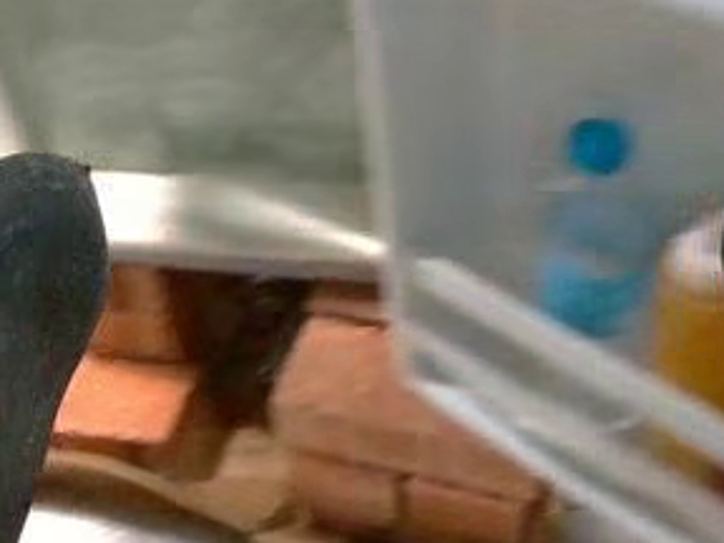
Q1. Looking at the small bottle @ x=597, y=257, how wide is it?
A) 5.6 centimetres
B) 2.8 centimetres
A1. A)

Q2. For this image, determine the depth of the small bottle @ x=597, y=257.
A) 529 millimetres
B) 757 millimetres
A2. A)

